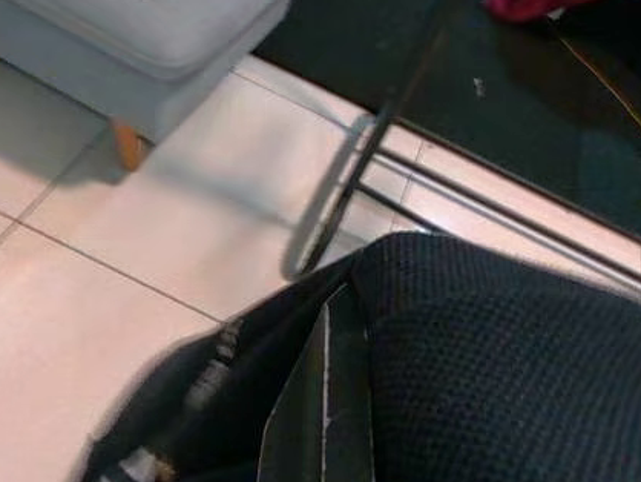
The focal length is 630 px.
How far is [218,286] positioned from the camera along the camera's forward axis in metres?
0.97

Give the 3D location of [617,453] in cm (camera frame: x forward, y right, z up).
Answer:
(6.7, 3.2, -2.3)

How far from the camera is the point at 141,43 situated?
0.79m

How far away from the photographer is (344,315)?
93mm

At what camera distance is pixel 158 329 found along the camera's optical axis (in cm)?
89.9

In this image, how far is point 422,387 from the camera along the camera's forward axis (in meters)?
0.07

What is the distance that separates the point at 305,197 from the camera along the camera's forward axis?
44.90 inches

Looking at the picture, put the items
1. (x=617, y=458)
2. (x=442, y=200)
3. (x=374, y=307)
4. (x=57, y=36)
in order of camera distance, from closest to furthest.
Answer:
(x=617, y=458) < (x=374, y=307) < (x=57, y=36) < (x=442, y=200)

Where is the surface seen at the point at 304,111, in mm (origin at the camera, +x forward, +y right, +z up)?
(1264, -33, 262)

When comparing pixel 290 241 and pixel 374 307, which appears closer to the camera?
pixel 374 307

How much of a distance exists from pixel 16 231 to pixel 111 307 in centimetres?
18.4

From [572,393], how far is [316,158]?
1144 mm

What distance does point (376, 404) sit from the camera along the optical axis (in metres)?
0.08

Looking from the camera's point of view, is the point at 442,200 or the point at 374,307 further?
the point at 442,200

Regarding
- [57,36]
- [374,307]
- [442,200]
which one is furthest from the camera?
[442,200]

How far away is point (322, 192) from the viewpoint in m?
1.16

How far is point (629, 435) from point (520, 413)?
0.040ft

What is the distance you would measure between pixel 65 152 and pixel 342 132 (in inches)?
20.64

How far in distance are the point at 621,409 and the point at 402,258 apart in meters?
0.04

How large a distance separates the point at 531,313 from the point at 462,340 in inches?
0.43

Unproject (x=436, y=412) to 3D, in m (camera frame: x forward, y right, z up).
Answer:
(0.071, 0.013, -0.019)

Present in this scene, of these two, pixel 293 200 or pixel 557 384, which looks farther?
pixel 293 200

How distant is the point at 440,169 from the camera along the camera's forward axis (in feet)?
4.20
